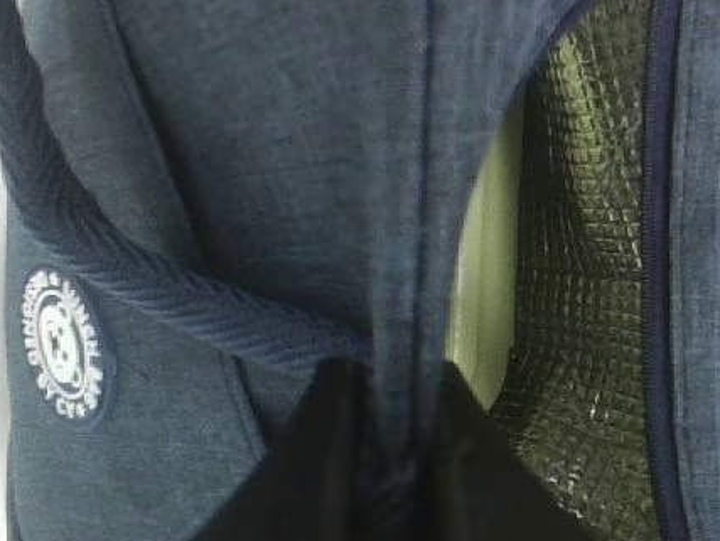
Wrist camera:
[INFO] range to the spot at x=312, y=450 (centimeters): 9.3
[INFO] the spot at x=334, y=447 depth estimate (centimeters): 9.5
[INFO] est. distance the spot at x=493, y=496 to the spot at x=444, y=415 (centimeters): 1.8
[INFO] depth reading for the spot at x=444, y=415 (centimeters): 10.1
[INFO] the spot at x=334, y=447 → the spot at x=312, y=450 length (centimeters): 0.3
